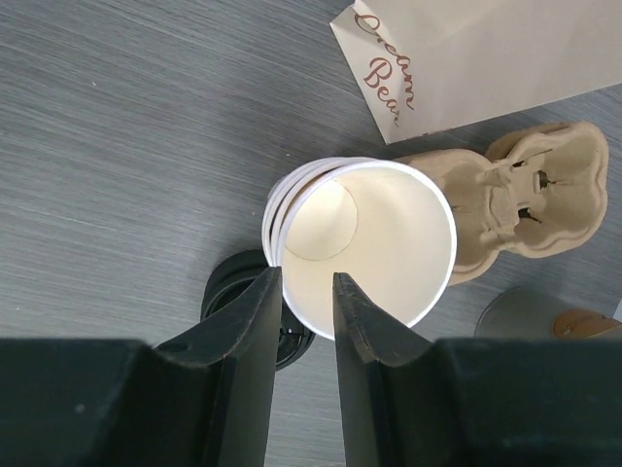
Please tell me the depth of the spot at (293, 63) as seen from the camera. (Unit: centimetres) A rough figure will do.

The depth is 31 centimetres.

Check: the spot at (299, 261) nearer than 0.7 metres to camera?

Yes.

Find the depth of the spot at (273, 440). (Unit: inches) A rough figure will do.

Approximately 15 inches.

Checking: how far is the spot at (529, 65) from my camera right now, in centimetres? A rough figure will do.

17 centimetres or so.

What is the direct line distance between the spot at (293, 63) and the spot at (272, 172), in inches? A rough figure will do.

That's roughly 4 inches.

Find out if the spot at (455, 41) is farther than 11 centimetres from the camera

Yes.

